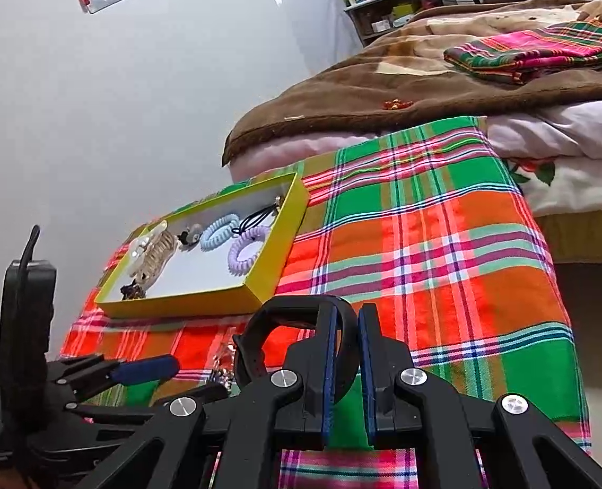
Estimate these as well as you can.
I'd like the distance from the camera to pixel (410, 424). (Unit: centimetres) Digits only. 6.6
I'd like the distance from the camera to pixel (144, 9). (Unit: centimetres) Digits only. 94.5
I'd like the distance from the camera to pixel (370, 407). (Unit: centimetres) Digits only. 7.2
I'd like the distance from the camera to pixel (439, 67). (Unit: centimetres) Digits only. 62.0
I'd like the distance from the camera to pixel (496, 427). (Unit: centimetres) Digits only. 5.9
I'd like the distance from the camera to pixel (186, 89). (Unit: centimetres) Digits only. 116.2
